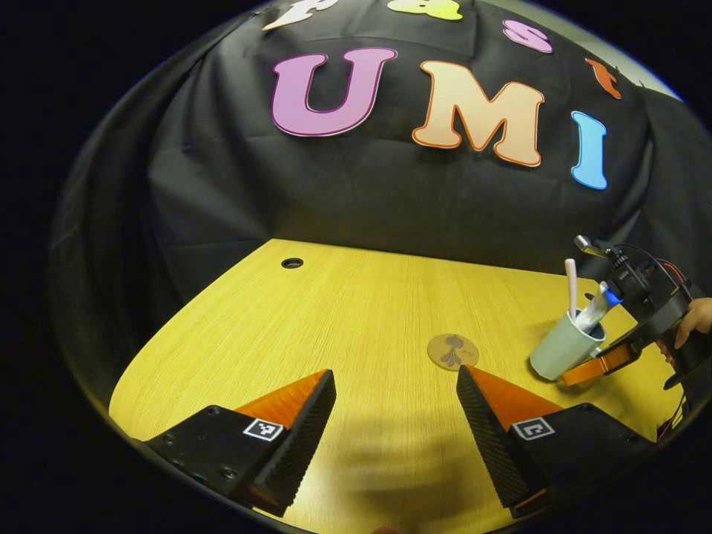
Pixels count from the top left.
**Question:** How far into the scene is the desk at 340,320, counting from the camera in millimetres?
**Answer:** 393 mm.

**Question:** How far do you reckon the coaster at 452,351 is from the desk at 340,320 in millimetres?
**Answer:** 191 mm.

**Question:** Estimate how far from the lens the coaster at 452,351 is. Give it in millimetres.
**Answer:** 324 mm.

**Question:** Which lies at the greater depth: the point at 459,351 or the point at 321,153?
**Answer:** The point at 321,153.

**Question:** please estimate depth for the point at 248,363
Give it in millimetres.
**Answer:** 289 mm.

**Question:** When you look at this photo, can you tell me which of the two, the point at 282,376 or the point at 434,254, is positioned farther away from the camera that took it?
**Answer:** The point at 434,254.

